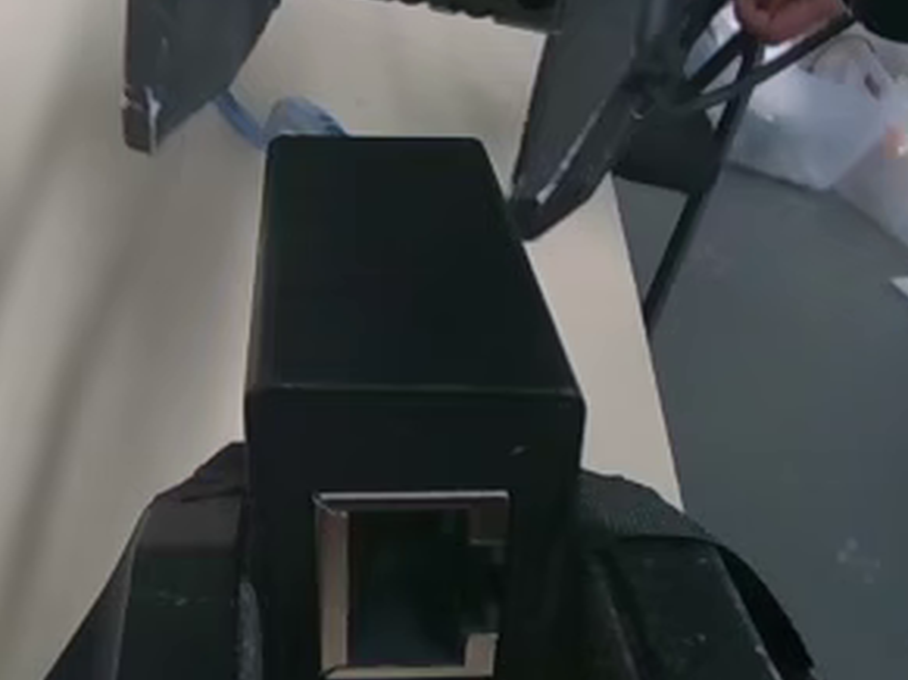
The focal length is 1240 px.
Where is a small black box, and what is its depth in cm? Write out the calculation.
Pixel: (416, 416)
Endpoints: (257, 580), (556, 580)
Apparent size = 556 - 257 = 299 px
True size ≈ 1.9 cm
Distance = focal length * true size / apparent size = 1240 * 1.9 / 299 = 7.9 cm
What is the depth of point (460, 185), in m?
0.106
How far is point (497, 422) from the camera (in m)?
0.074
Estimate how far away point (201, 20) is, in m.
0.142
